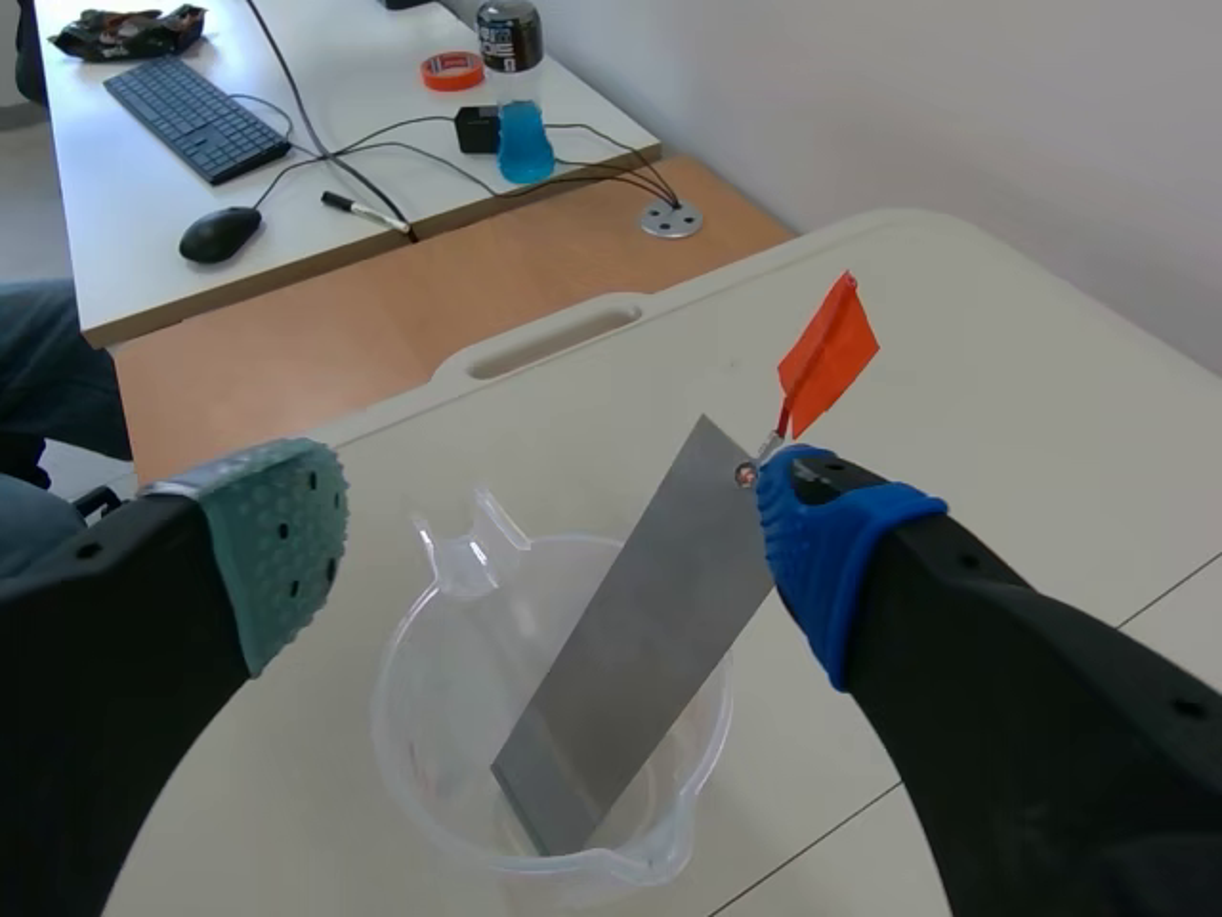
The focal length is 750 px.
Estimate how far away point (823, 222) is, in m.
0.79
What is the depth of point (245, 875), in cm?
24.3
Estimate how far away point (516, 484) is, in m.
0.34
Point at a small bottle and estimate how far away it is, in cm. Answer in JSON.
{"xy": [516, 67], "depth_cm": 81.2}
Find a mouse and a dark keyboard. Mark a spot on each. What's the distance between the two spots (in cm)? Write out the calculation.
Mouse: pixel (218, 234), depth ≈ 82.1 cm
Dark keyboard: pixel (218, 138), depth ≈ 97.8 cm
Gap across the image ≈ 19.4 cm
Depth gap = 97.8 − 82.1 = 15.7 cm
Distance = √(gap across the image² + depth gap²) = √(19.4² + 15.7²) = 25.0 cm
